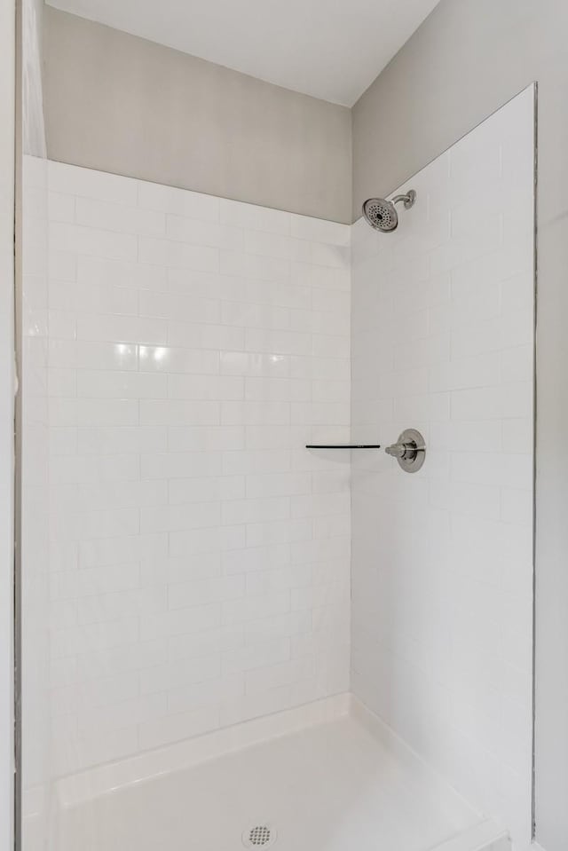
Please report the distance between the lens and the showerhead located at (386, 211).
(A) 1.11 metres
(B) 6.67 metres
(C) 3.67 metres
(D) 2.01 metres

D

So how far away from us is point (455, 671) in this picture?
(A) 2.86 metres
(B) 1.83 metres

B

Let me know the depth of point (518, 638).
(A) 1.61 metres
(B) 0.91 metres

A

